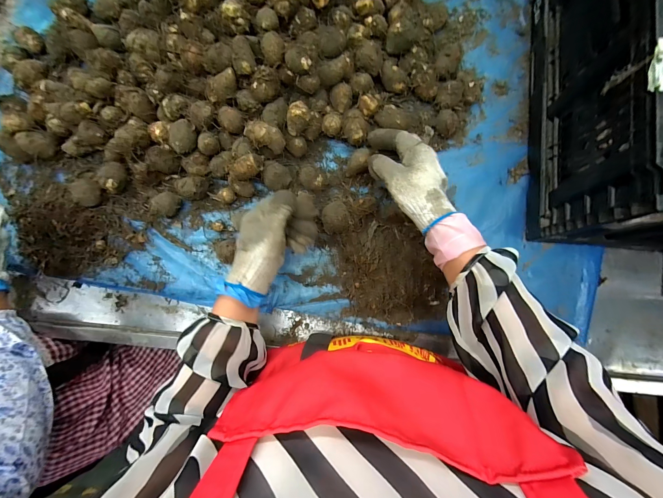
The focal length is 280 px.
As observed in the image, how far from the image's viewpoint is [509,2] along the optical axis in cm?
50.4

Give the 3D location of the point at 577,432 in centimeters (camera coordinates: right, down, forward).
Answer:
(17.8, 13.3, 20.2)

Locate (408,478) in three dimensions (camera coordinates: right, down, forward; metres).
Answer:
(0.047, 0.141, 0.171)

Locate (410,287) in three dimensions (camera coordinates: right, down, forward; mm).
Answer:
(124, 61, 436)

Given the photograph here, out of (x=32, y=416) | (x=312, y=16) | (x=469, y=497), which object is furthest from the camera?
(x=312, y=16)

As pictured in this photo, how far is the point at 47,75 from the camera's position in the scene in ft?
1.58

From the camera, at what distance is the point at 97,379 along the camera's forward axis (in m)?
0.46

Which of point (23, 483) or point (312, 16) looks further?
point (312, 16)

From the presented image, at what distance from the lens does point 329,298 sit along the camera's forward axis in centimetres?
46.4

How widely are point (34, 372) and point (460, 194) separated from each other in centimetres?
63.8

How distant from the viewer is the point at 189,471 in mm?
192

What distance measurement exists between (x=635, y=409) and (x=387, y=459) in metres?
1.50

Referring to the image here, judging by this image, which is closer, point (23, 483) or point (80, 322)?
point (23, 483)

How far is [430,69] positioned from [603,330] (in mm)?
511

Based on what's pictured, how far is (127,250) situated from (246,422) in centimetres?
40.0

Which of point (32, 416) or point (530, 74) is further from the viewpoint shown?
point (530, 74)

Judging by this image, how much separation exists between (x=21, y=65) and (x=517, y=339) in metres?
0.82

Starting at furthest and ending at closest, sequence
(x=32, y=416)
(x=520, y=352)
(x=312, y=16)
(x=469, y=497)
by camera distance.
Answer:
(x=312, y=16) → (x=32, y=416) → (x=520, y=352) → (x=469, y=497)

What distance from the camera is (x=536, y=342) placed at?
0.27 meters

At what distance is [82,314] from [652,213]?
2.496 ft

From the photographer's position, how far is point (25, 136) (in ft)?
1.44

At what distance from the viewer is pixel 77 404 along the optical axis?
16.67 inches

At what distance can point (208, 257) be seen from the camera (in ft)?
1.55
